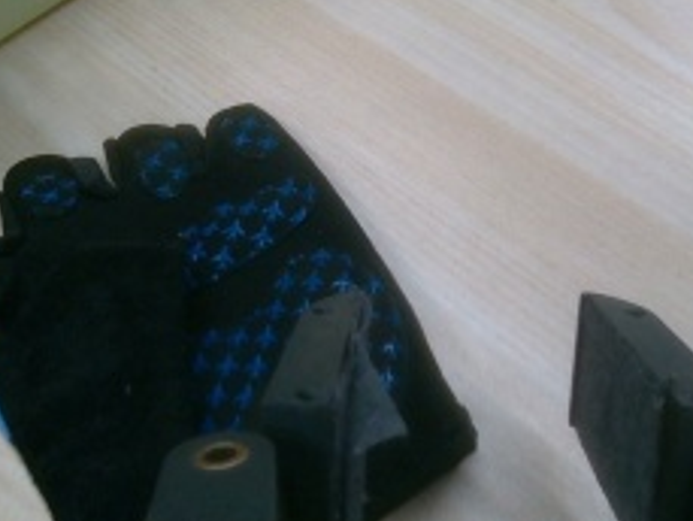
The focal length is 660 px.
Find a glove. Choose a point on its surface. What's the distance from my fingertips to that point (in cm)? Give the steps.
Where the fingertips would meet: at (462, 338), depth ≈ 11.2 cm
Glove: at (125, 307), depth ≈ 13.4 cm
Forward = object depth - fingertip depth = 13.4 - 11.2 = 2.2 cm
Right of the fingertips ≈ -6.7 cm
Down from the fingertips ≈ -0.5 cm
Straight-line distance = √(forward² + right² + down²) = √(2.2² + (-6.7)² + (-0.5)²) = 7.1 cm
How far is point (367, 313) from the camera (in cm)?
9.8
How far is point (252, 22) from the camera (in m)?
0.191
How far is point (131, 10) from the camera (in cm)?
19.6
